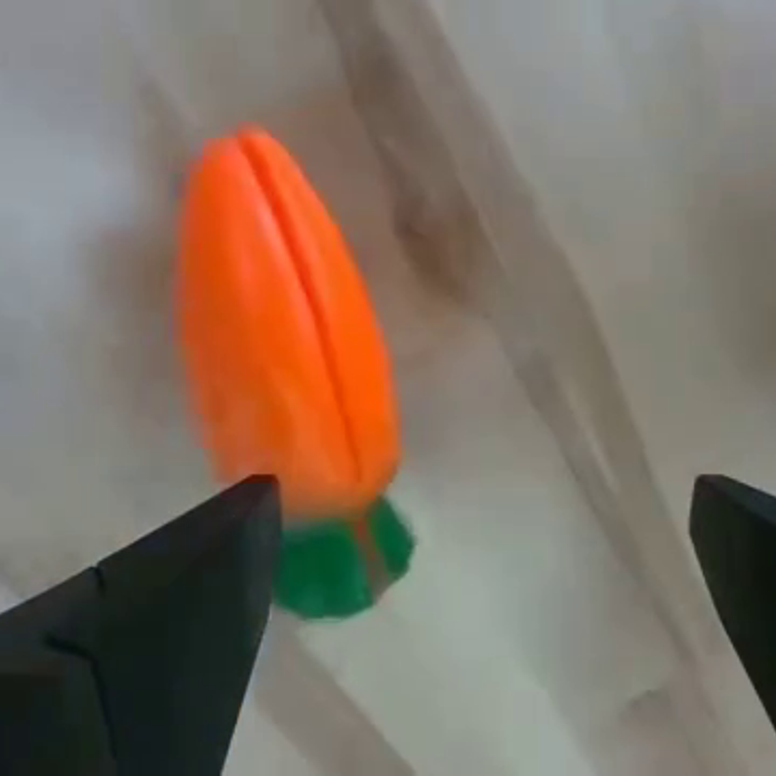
Operator: left or right of the jaws: the orange carrot
Robot: left
Operator: How much up-down offset separates the orange carrot from the TCP's approach line in the tool frame? Answer in millimeters.
Robot: 17 millimeters up
Operator: How far is the orange carrot from me, looking through this camera? Answer in millimeters.
Robot: 119 millimeters
